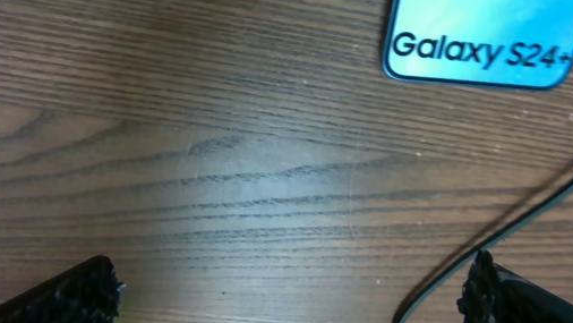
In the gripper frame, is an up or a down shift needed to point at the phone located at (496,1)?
up
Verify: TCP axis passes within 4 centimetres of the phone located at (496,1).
no
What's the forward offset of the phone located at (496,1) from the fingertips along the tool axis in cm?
about 7.2 centimetres
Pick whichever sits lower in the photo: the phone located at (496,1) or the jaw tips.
the jaw tips
